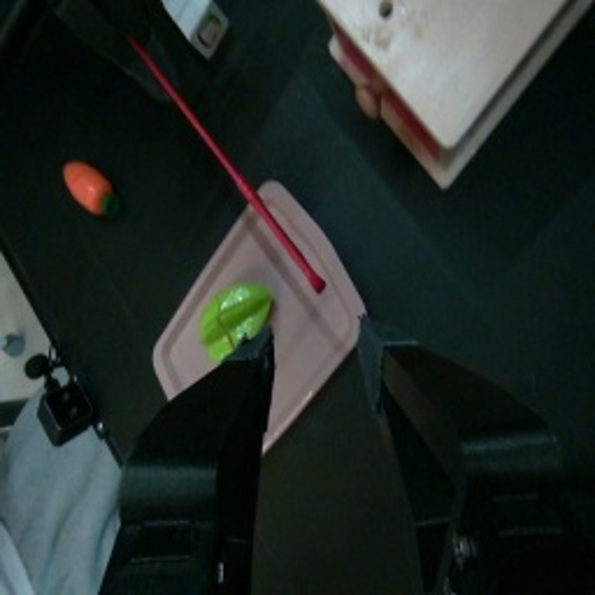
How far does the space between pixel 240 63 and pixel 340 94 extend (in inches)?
4.62

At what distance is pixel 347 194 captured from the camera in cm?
35.3

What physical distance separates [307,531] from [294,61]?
1.178ft

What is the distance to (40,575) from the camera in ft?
2.23

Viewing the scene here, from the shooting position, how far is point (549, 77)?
0.963 feet

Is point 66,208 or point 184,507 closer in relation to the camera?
point 184,507

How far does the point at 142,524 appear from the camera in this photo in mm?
70

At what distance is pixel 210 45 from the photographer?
15.55 inches

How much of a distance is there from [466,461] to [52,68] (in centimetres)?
61.7

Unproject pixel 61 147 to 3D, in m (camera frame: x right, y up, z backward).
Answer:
(-0.322, 0.150, -0.489)

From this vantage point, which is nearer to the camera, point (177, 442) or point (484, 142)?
point (177, 442)

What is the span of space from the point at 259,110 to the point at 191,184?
0.10 meters

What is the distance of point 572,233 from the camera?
28.9cm

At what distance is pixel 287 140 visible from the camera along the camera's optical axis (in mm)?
374

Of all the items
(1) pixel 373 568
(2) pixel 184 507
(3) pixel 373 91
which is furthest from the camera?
(1) pixel 373 568

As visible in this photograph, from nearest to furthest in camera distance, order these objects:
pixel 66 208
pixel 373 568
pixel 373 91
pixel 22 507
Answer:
pixel 373 91 < pixel 373 568 < pixel 66 208 < pixel 22 507

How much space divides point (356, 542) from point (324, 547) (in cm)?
3.4

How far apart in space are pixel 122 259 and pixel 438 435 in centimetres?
45.2

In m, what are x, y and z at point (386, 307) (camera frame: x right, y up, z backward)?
(0.082, -0.009, -0.341)

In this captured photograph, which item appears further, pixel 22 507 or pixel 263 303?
pixel 22 507

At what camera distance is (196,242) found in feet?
1.36

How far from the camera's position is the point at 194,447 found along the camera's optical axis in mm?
74

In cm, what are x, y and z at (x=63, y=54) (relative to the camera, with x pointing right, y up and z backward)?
(-31.6, 24.3, -48.5)
